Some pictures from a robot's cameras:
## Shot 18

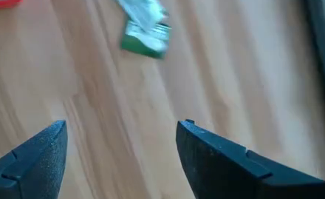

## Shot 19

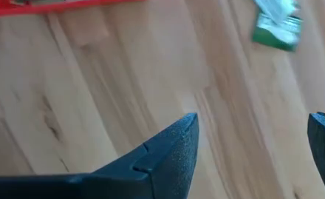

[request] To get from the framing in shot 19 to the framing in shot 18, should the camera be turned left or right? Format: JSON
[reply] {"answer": "right"}
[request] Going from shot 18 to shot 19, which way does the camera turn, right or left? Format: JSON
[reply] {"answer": "left"}
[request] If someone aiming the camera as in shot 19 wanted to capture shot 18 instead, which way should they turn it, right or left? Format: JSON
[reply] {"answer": "right"}
